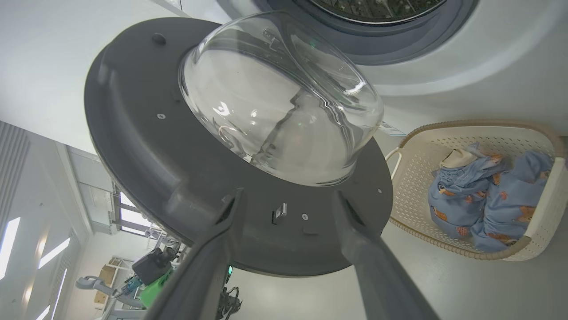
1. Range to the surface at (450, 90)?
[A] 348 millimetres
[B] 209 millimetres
[A] 348 millimetres
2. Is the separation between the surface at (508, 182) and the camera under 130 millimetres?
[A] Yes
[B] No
[B] No
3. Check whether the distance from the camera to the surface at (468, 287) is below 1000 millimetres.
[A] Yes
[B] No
[A] Yes
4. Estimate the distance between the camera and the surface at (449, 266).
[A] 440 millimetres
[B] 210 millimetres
[A] 440 millimetres
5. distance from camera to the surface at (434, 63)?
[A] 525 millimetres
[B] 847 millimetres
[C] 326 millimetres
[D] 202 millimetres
[C] 326 millimetres
